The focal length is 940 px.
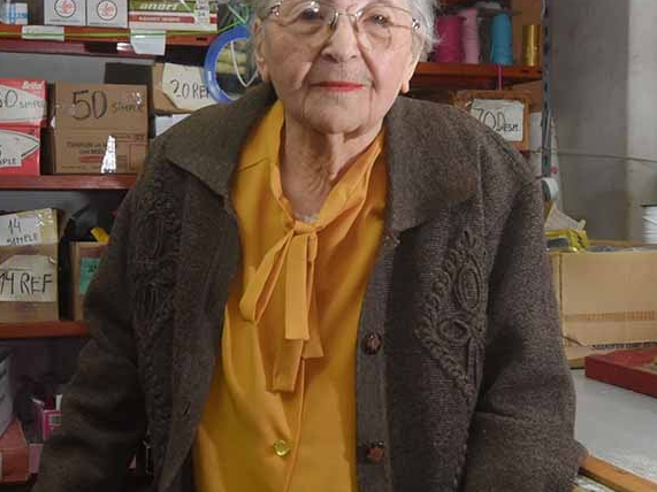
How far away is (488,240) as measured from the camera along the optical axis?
1.28 m

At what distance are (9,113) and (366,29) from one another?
184 cm

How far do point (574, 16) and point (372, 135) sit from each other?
3.04 meters

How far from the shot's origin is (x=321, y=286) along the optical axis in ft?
4.31

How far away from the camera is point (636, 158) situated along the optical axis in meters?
3.86

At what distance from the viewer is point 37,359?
3.37 metres

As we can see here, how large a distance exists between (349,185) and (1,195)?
91.0 inches

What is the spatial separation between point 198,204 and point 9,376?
2075 millimetres

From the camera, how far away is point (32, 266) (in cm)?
287

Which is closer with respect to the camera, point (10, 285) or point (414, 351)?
point (414, 351)

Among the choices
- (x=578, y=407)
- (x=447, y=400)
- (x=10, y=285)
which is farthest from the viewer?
(x=10, y=285)

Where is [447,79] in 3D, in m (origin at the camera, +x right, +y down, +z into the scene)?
(0.41, -0.59, 3.42)

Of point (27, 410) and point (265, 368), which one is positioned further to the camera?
point (27, 410)

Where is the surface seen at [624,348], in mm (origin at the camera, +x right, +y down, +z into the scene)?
(566, 200, 1919)

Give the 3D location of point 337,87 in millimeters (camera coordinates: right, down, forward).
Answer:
(10, -217, 1304)

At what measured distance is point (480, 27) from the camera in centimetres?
345

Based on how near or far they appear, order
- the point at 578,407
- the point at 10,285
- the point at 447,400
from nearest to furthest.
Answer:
1. the point at 447,400
2. the point at 578,407
3. the point at 10,285

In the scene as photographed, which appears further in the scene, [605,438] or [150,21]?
[150,21]

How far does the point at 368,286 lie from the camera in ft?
4.12

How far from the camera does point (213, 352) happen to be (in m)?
1.28

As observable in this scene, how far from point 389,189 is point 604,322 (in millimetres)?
783

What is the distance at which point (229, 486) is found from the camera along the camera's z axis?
129 cm

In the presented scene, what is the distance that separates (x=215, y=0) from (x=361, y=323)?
203cm
